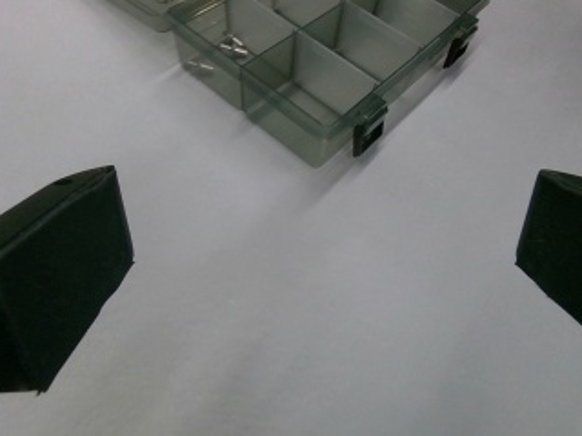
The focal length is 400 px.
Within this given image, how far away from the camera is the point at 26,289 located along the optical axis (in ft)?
0.200

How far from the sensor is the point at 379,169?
0.249 metres

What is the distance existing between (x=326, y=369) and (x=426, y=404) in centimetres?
5.1

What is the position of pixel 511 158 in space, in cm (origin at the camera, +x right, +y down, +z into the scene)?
(15.2, -4.1, 26.6)

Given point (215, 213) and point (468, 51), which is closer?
point (215, 213)

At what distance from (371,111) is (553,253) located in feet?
0.531

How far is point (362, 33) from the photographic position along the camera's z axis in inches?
10.57

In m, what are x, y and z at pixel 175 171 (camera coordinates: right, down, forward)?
(-0.068, -0.027, 0.235)

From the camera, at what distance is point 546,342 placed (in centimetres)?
20.7

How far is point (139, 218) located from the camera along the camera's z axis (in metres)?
0.218

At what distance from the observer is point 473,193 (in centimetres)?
24.8

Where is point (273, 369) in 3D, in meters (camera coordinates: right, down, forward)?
(-0.008, 0.072, 0.187)

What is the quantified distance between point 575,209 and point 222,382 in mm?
159

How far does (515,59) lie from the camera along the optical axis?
318 mm

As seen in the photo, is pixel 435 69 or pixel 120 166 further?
pixel 435 69

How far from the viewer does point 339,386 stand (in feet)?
0.613

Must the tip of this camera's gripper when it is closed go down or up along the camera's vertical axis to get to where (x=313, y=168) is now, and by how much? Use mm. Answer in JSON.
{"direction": "up", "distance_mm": 26}

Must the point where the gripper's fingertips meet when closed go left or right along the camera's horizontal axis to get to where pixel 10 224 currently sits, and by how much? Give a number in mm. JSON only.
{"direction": "left", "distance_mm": 53}

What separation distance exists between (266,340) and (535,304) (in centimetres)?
15.2

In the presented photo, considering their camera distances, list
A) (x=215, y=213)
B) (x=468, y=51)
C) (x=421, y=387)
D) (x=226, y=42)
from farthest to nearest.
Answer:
(x=468, y=51)
(x=226, y=42)
(x=215, y=213)
(x=421, y=387)

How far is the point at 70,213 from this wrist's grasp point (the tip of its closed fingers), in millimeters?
60

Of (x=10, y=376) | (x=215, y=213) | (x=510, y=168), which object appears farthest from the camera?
(x=510, y=168)

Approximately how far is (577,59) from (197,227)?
0.345 metres

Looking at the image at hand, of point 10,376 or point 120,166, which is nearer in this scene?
point 10,376

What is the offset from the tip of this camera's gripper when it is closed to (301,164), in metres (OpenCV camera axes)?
(-0.001, -0.029, 0.138)

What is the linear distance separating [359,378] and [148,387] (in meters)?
0.098

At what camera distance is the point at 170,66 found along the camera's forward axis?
0.274 m
